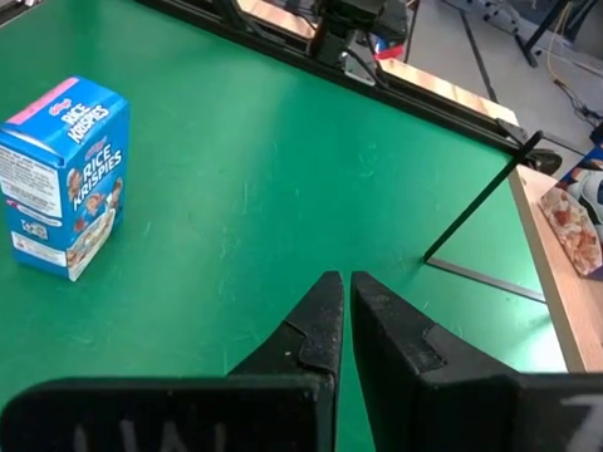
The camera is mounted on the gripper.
Looking through the camera, the spot at 226,123 is about 48.5 cm away.
Of the spot at 493,74 and the spot at 331,285, the one with the larger depth is the spot at 493,74.
In camera coordinates, the spot at 410,246 has a depth of 45.3 cm.
Of the spot at 367,317 and the spot at 406,428, the more distant from the viewpoint is the spot at 367,317.
Seen from the camera, the spot at 325,101 lies at a depth of 59.2 cm.
